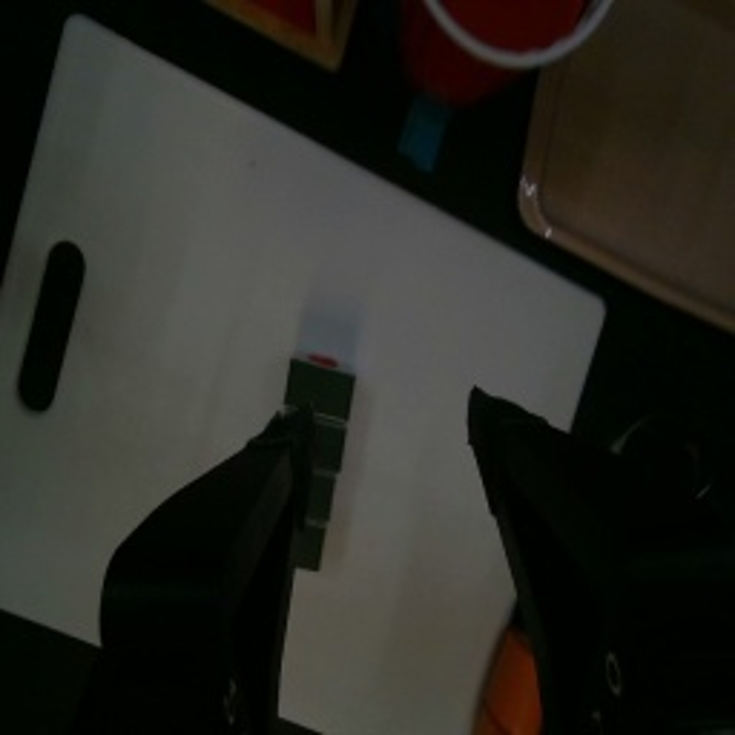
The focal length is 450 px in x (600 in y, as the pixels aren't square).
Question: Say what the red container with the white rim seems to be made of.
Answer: It seems to be made of plastic.

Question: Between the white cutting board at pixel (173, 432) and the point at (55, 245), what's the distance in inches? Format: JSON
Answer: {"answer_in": 4.7}

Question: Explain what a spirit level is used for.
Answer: A spirit level is used to check whether a surface is perfectly horizontal or vertical.

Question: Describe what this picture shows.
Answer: Two dark gripper fingers reach over a white cutting board with a row of small green blocks on it, with a red container and a tan tray nearby on a dark surface.

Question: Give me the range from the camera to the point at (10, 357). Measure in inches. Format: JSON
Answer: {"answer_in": 11.6}

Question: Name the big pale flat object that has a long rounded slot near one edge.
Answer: A white cutting board

